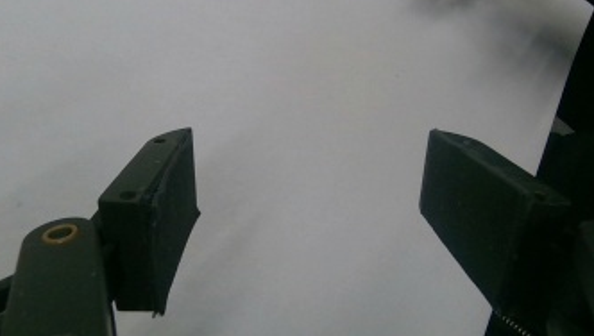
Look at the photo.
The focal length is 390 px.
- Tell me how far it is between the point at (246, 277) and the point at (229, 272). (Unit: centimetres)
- The distance is about 0.7 cm.
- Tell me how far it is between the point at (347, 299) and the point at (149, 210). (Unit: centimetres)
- The distance is about 12.8 cm.
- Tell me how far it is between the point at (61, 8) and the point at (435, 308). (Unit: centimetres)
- The distance is about 24.3 cm.
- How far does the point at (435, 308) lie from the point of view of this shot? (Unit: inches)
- It's 7.6 in away.
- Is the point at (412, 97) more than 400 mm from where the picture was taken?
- No.
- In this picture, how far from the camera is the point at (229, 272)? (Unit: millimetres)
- About 162 mm.
